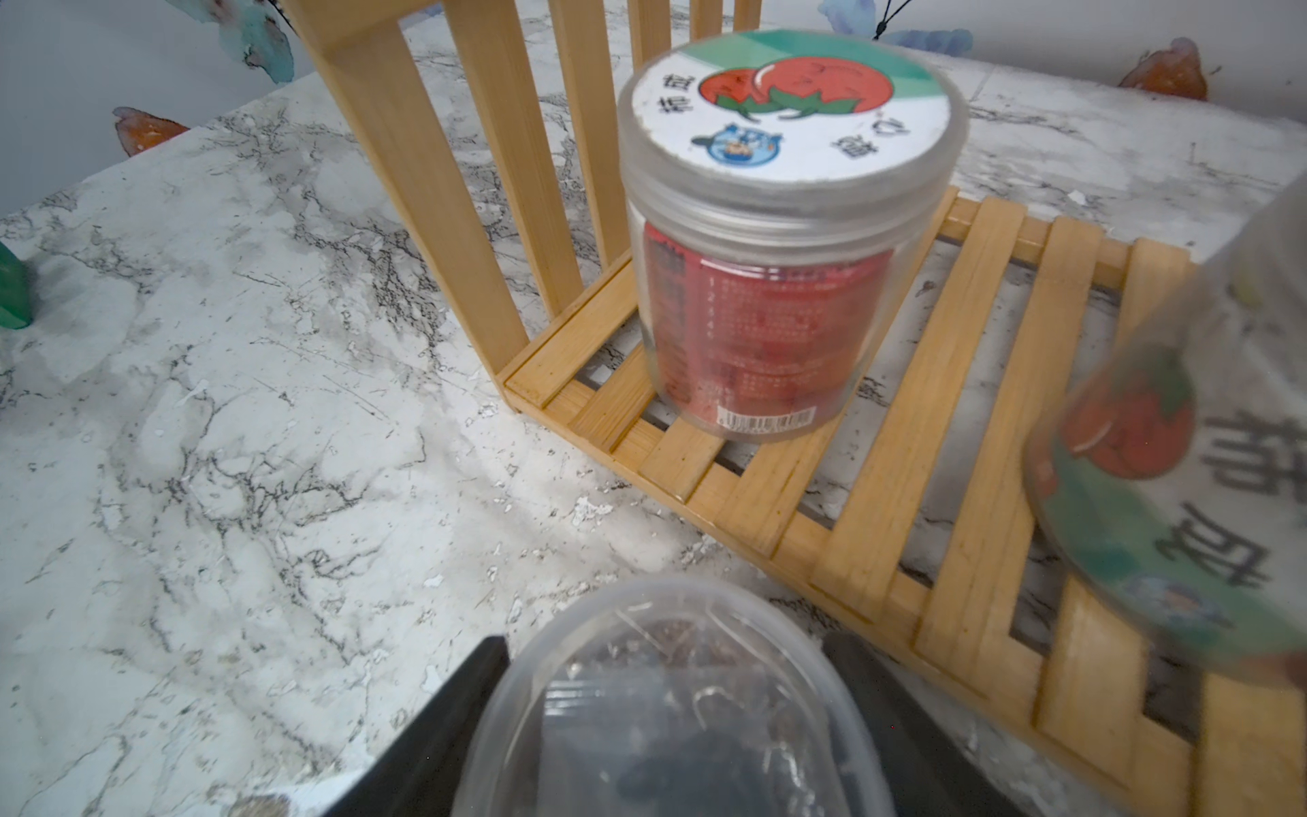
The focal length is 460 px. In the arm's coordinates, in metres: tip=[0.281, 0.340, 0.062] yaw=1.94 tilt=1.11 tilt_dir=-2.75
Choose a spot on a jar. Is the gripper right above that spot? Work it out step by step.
Jar: at (792, 140)
Going straight down, the gripper lands at: (659, 666)
Gap right in the picture ~ 0.031 m
Gap up in the picture ~ 0.086 m
Picture right, in the arm's axes = (cos(yaw), sin(yaw)) = (cos(1.94), sin(1.94)) = (-0.361, 0.933)
Picture up, in the arm's axes = (-sin(yaw), cos(yaw)) = (-0.933, -0.361)
Move = gap right * picture right + gap up * picture up = 0.031 * (-0.361, 0.933) + 0.086 * (-0.933, -0.361) = (-0.091, -0.002) m
New position = tip + move = (0.281, 0.340) + (-0.091, -0.002) = (0.190, 0.338) m
Distance to move = sqrt((-0.091)**2 + (-0.002)**2) = 0.091 m
Lined up (within 0.02 m)? 0.091 >= 0.02, so no
